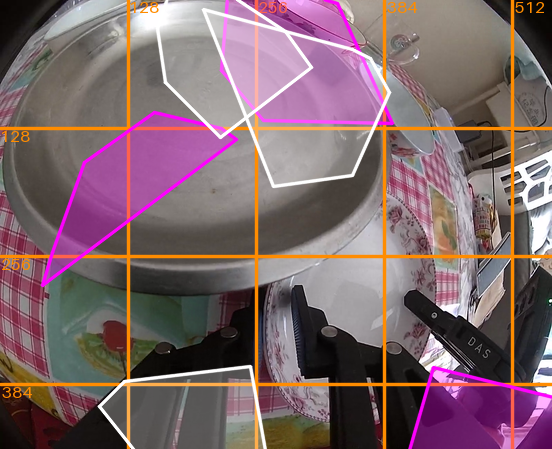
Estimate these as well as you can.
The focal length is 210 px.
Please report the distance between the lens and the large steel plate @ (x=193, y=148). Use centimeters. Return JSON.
{"value_cm": 9.7}
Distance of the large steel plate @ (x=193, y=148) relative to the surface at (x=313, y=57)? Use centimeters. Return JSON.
{"value_cm": 13.5}
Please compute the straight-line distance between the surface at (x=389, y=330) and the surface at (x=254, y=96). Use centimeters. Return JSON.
{"value_cm": 21.8}
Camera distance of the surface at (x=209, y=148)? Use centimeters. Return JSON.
{"value_cm": 10.1}
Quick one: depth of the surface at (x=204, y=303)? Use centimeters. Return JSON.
{"value_cm": 11.5}
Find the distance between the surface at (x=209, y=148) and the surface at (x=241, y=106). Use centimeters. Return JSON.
{"value_cm": 3.9}
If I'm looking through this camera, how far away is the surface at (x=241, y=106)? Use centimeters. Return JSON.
{"value_cm": 11.3}
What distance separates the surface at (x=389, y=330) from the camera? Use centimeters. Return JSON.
{"value_cm": 16.0}
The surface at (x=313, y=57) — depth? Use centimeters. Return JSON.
{"value_cm": 13.0}
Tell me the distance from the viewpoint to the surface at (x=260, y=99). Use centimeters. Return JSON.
{"value_cm": 12.0}
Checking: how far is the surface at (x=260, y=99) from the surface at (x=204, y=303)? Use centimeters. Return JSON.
{"value_cm": 13.4}
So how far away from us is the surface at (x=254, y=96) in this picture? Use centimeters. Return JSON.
{"value_cm": 11.8}
